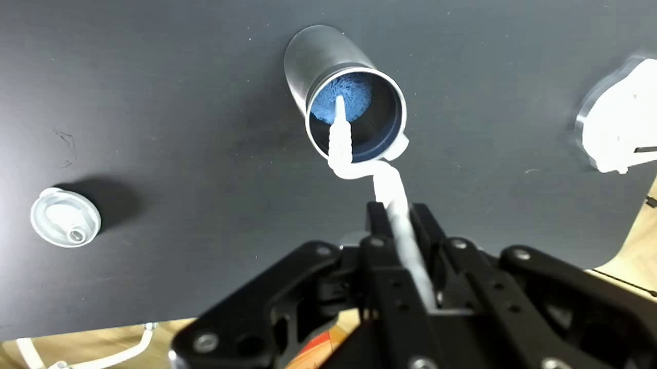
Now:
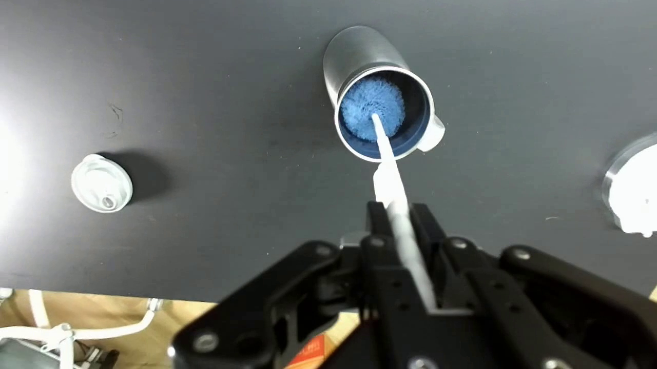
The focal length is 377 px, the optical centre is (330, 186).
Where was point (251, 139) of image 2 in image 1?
[217, 144]
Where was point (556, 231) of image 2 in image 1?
[536, 183]
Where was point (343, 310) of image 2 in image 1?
moved
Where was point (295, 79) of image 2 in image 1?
[251, 73]
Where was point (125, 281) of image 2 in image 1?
[113, 312]
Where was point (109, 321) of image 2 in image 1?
[107, 348]
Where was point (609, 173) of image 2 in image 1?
[579, 117]
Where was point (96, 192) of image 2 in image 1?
[61, 227]
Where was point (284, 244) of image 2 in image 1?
[271, 244]
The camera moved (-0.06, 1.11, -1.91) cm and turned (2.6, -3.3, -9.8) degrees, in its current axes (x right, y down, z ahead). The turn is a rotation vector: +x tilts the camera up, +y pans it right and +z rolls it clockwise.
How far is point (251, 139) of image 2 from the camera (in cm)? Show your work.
Same point in image 1: (217, 144)
Lens distortion: small
Corrected for the turn = (217, 144) rotated by (-2.6, 3.3, 9.8) degrees = (248, 145)
Disparity in y = 145 - 139 = 6 px, too small to triangulate
Depth by eye: about 57.5 cm
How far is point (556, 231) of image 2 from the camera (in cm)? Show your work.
Same point in image 1: (536, 183)
Lens distortion: small
Corrected for the turn = (536, 183) rotated by (-2.6, 3.3, 9.8) degrees = (562, 239)
Disparity in y = 239 - 231 = 8 px, too small to triangulate
Depth by eye: about 67.3 cm
